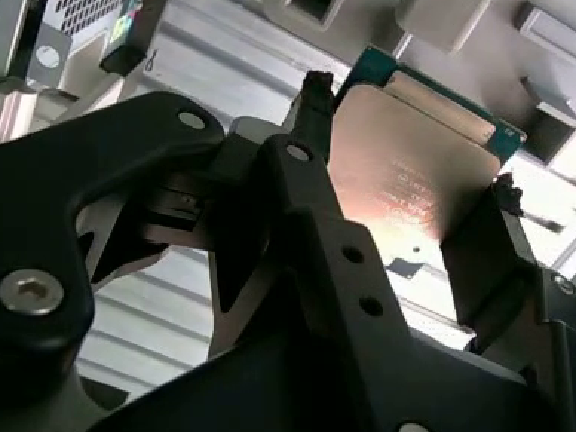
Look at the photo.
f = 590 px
[request] i need the depth for the point at (x=374, y=281)
[reply] Approximately 3.2 in.
[request] i need the depth for the cpu seen at (x=411, y=165)
[reply] Approximately 5.5 in.
[request] i need the depth for the point at (x=383, y=256)
[reply] Approximately 6.1 in.
[request] i need the depth for the point at (x=453, y=42)
[reply] Approximately 8.9 in.
[request] i need the depth for the point at (x=514, y=169)
[reply] Approximately 16.2 in.
[request] i need the depth for the point at (x=438, y=392)
[reply] Approximately 2.7 in.
[request] Compute the depth of the point at (x=318, y=293) in camera coordinates.
[reply] Approximately 3.1 in.
